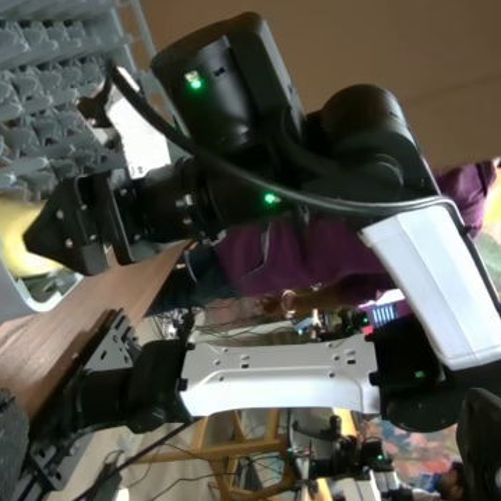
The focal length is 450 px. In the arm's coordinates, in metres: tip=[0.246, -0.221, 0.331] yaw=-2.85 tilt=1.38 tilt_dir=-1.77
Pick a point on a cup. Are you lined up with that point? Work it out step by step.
Cup: pixel (4, 228)
Going straight down, the gripper lands: left of the picture
Error right in the picture ≈ 0.121 m
Error up in the picture ≈ 0.204 m
Picture right, in the arm's axes = (cos(yaw), sin(yaw)) = (cos(-2.85), sin(-2.85)) = (-0.958, -0.287)
Picture up, in the arm's axes = (-sin(yaw), cos(yaw)) = (0.287, -0.958)
Move = error right × picture right + error up × picture up = 0.121 × (-0.958, -0.287) + 0.204 × (0.287, -0.958) = (-0.057, -0.230) m
Goal = tip + move = (0.246, -0.221) + (-0.057, -0.230) = (0.189, -0.451) m
Distance to move = √((-0.057)² + (-0.230)²) = 0.237 m
Lined up (within 0.02 m)? 0.237 ≥ 0.02, so no
